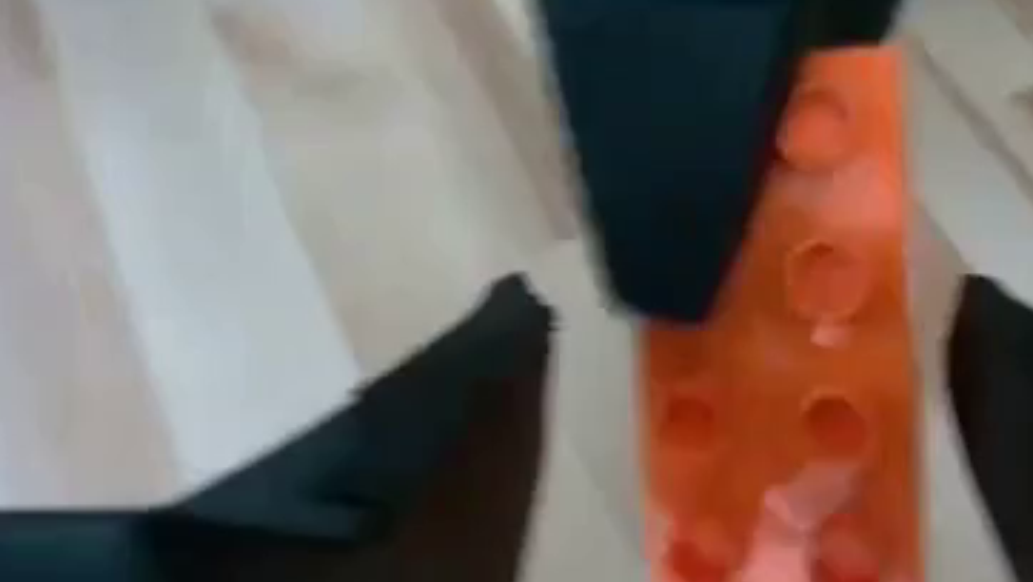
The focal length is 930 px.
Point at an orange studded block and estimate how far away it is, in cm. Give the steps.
Position in the image: (800, 395)
Edges: (644, 343), (912, 334)
Apparent span = √((912 − 644)² + (343 − 334)²) = 268 px
True span ≈ 2.8 cm
Distance = focal length × true span / apparent span = 930 × 2.8 / 268 = 9.7 cm
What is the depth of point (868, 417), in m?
0.09
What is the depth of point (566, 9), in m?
0.09
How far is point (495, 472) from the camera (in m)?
0.08
